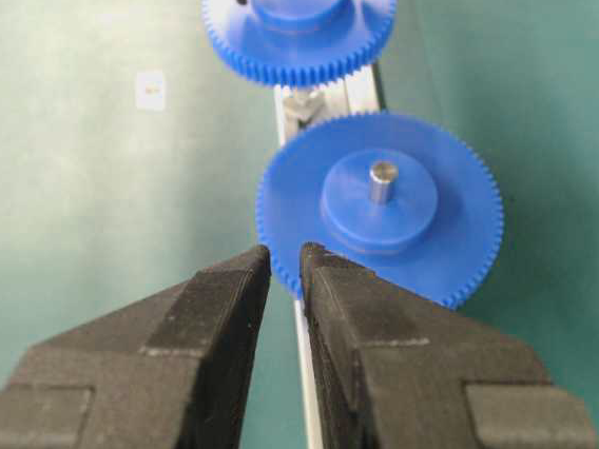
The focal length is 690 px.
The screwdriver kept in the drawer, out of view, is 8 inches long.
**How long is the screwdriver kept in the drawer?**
8 inches

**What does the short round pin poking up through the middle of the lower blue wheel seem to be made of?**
It seems to be made of metal.

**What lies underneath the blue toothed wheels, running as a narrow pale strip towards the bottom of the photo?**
a light-coloured bar or rail

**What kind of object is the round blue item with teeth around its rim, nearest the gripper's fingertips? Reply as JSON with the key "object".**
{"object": "gear"}

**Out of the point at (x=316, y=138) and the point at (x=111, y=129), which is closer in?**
The point at (x=316, y=138), it seems.

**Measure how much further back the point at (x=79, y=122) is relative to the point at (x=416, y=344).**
Approximately 33.0 centimeters.

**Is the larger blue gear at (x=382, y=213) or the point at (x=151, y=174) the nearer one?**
The larger blue gear at (x=382, y=213) is the nearer one.

